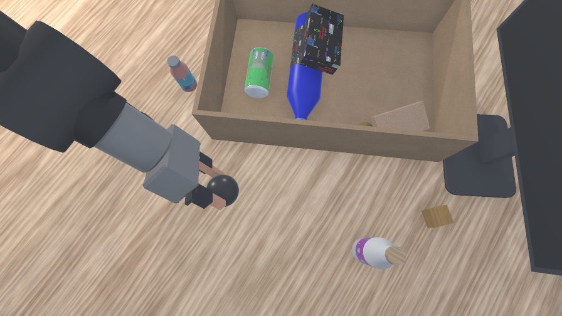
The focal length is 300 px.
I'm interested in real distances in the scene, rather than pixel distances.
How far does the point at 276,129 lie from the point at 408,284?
1.555 ft

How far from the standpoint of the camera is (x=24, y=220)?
769 millimetres

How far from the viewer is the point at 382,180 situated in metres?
0.76

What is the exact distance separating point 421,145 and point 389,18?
399 mm

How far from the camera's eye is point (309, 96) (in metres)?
0.74

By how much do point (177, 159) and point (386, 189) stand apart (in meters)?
0.54

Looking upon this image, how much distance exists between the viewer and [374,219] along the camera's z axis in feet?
2.42

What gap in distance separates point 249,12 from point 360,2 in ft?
1.03

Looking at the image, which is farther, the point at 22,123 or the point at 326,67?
the point at 326,67

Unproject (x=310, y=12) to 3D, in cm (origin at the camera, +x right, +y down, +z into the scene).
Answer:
(7.4, -36.8, 74.8)

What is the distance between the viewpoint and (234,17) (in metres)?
0.86

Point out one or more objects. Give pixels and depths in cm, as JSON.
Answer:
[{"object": "bottle", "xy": [377, 252], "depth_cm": 54.9}, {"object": "ball", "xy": [224, 188], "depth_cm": 49.2}, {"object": "can", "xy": [259, 73], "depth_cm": 77.8}, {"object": "cube", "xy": [437, 216], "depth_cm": 69.0}]

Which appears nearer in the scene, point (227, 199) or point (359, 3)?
point (227, 199)

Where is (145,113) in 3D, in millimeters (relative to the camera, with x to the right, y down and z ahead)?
(-366, -119, 800)

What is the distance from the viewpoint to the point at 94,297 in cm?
71.3

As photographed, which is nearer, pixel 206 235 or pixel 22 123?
pixel 22 123

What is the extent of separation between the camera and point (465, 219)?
0.73m

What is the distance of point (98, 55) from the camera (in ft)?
2.92
